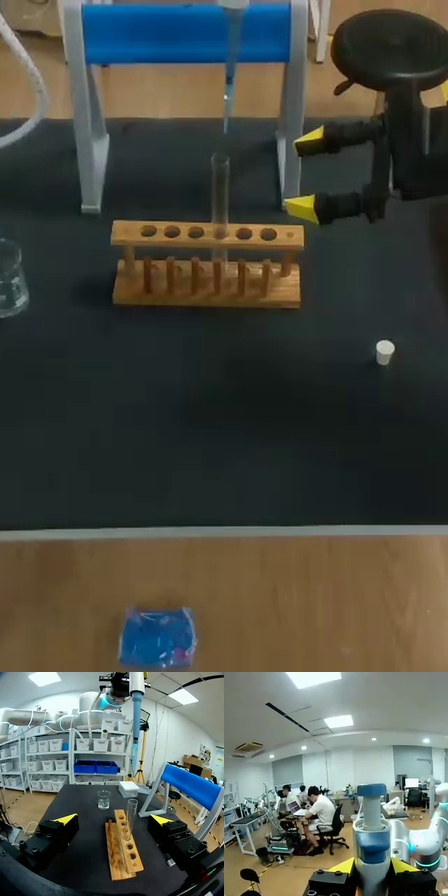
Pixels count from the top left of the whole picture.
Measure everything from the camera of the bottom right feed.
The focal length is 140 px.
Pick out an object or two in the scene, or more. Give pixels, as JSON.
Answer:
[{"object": "pipette", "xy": [371, 866]}]

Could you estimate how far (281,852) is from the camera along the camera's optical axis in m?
2.363

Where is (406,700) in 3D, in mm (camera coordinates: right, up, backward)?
(1072, 1521, -1841)

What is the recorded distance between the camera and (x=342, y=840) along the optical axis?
273.7 cm

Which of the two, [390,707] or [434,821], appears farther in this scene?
[390,707]

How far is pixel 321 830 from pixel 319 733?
264.7 centimetres

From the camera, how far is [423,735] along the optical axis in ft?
11.148

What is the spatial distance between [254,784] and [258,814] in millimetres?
2546

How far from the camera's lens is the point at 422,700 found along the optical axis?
1729 mm

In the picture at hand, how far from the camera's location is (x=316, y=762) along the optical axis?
5.623 metres

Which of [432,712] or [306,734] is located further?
[306,734]

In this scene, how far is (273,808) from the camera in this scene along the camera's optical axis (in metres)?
2.886

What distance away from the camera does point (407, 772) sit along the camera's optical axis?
495.0 centimetres

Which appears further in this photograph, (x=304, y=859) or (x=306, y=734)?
(x=306, y=734)

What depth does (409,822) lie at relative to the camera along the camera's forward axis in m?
3.246

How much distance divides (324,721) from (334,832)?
2361mm

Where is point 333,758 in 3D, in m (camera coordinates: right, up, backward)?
(-0.101, 0.998, -5.278)

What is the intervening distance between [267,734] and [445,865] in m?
4.184
